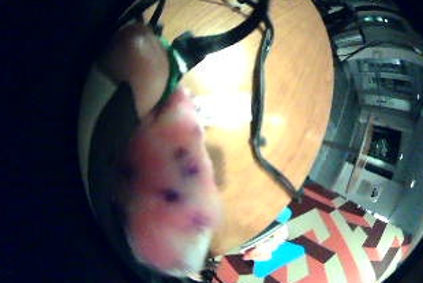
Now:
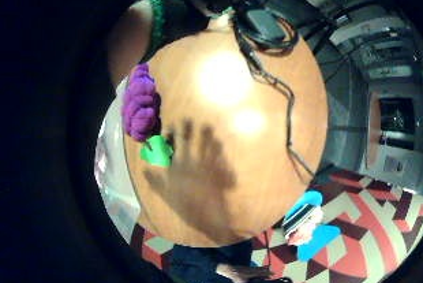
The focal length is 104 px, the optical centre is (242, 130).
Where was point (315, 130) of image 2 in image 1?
[310, 131]
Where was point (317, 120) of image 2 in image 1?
[317, 112]
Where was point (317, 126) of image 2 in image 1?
[315, 123]
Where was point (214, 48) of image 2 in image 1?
out of view
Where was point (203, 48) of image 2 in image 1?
out of view
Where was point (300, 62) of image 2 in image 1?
[299, 13]
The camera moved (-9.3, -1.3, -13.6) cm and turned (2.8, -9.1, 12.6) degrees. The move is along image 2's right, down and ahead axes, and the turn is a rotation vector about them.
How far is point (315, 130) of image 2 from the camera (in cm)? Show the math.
In image 1: (310, 131)
Lens distortion: too large to triangulate
Depth: about 23.0 cm
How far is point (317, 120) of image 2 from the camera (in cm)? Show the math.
In image 1: (317, 112)
Lens distortion: too large to triangulate
Depth: about 22.9 cm
